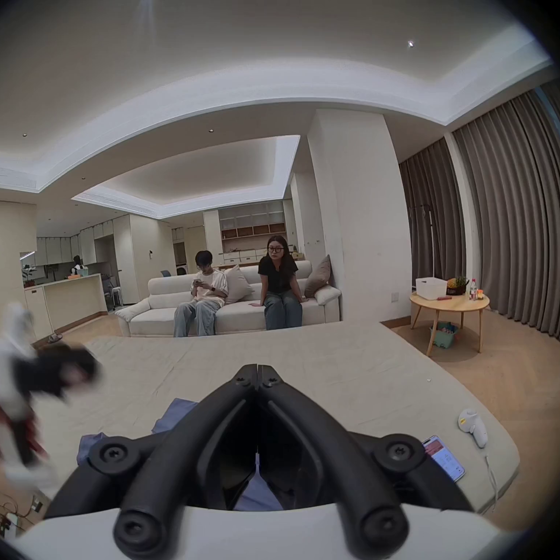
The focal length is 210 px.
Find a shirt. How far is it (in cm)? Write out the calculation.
Pixel: (278, 279)
Edges: (258, 271), (291, 278)
Apparent size = sqrt((291 - 258)^2 + (278 - 271)^2) = 34 px
Physical size ≈ 34.5 cm
Distance from the camera = focal length * physical size / apparent size = 210 * 34.5 / 34 = 213.1 cm
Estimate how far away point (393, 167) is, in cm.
161.9
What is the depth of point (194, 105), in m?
1.543
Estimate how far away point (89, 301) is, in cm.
360.0
